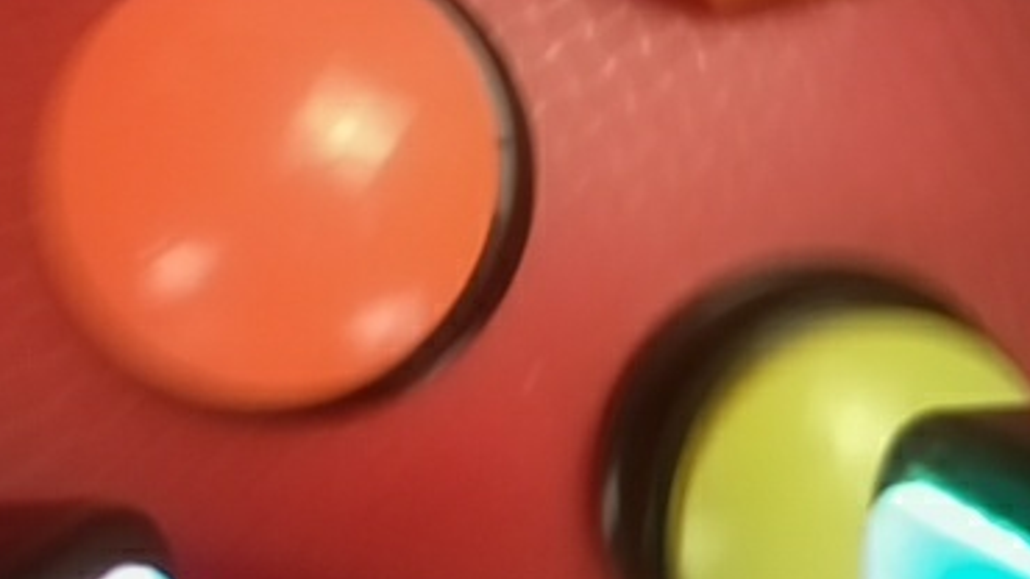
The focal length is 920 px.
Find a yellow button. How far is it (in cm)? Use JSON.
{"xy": [786, 452], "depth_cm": 14.6}
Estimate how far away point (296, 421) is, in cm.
17.0
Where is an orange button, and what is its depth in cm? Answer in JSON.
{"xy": [285, 157], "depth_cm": 13.6}
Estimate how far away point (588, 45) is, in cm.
17.6
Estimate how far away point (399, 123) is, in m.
0.139
